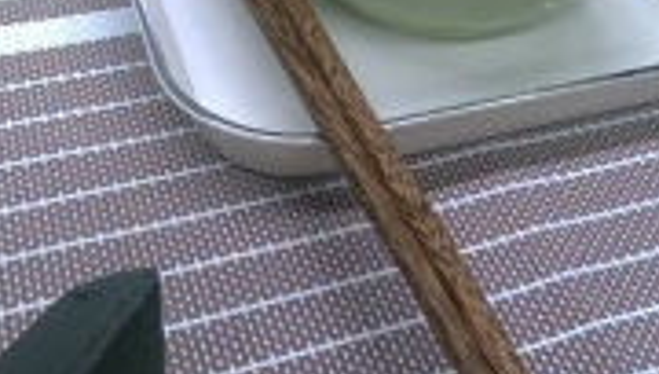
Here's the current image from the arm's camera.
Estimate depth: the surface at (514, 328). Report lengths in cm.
15.4 cm

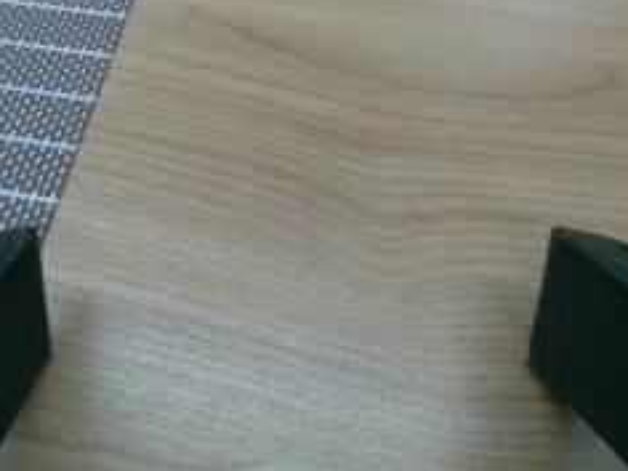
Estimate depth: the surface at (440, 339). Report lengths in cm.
10.6 cm

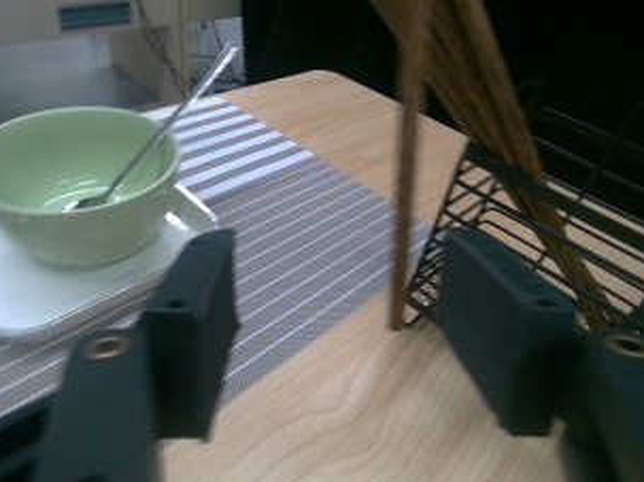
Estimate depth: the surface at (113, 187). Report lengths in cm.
29.5 cm

